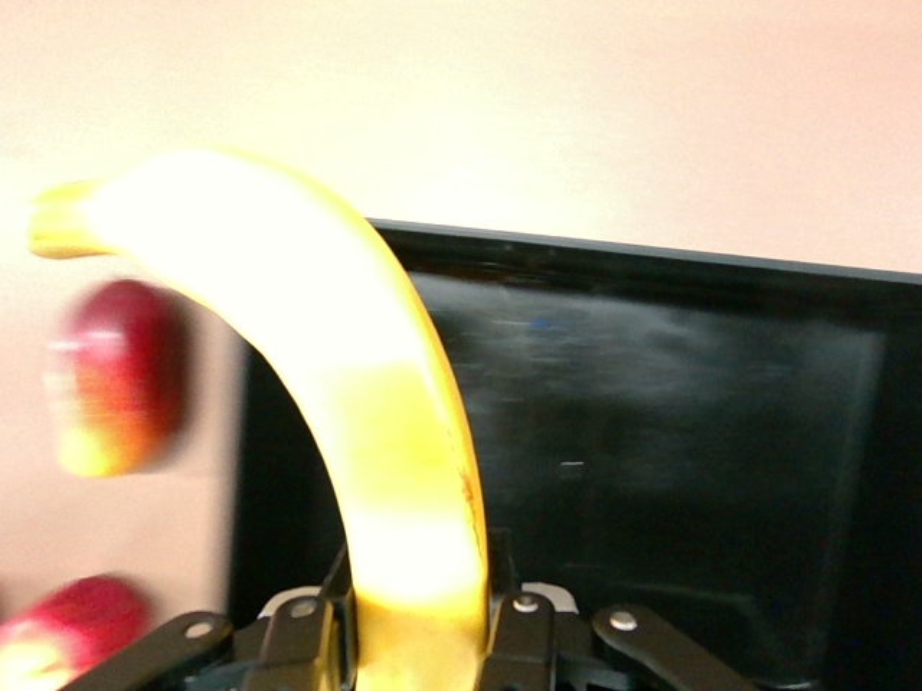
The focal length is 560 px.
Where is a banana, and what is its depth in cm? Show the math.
Pixel: (333, 362)
Edge pixels: (134, 168), (486, 537)
Span in the image = √((486 − 134)² + (537 − 168)²) = 510 px
Real span ≈ 10.3 cm
Depth = focal length × real span ÷ span in the image = 560 × 10.3 ÷ 510 = 11.3 cm
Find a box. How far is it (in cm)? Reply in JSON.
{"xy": [663, 418], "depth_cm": 31.3}
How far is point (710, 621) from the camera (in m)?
0.319
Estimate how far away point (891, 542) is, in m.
0.279
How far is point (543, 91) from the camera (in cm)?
30.8
